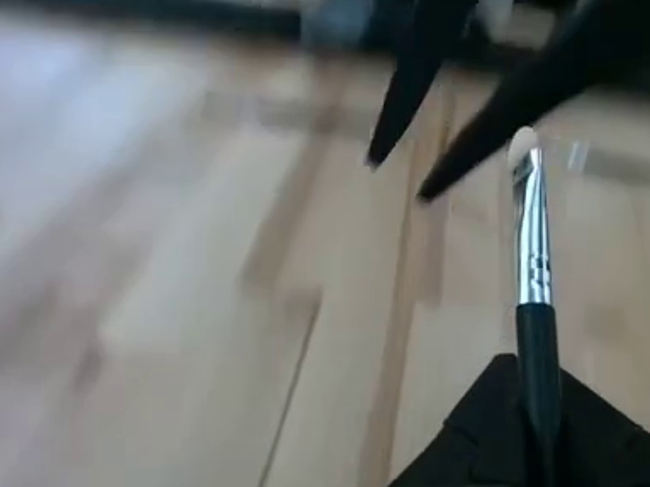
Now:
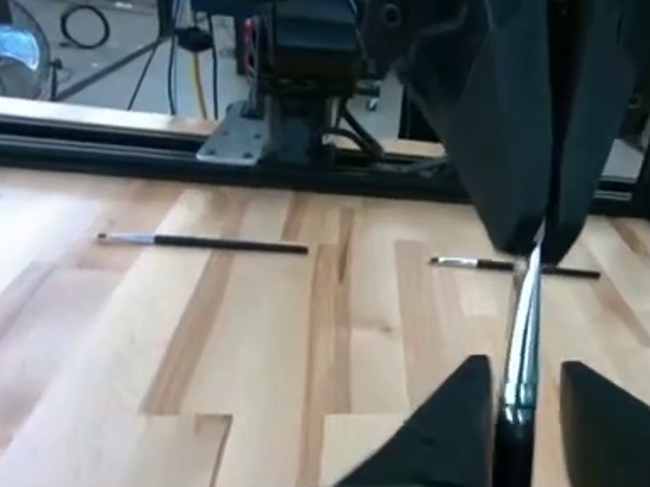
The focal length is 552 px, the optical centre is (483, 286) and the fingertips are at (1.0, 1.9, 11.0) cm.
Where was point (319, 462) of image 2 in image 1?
[406, 347]
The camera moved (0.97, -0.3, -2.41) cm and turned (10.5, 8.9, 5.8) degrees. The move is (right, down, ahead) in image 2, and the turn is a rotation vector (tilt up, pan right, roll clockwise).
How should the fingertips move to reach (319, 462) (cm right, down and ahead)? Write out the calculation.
Same point in image 1: (406, 347)
Lens distortion: small, but the point shifts too little to triangulate reliably
Depth ~ 25.6 cm
Right of the camera = (x - centre x) * depth / focal length = (319 - 483) * 25.6 / 552 = -7.6 cm
Down from the camera = (y - centre y) * depth / focal length = (462 - 286) * 25.6 / 552 = 8.2 cm
Offset = (right, down, depth) - fingertips = (-7.6, 8.2, 25.6) - (1.0, 1.9, 11.0) = (-8.6, 6.3, 14.6) cm
Is that point where the fingertips would close? no
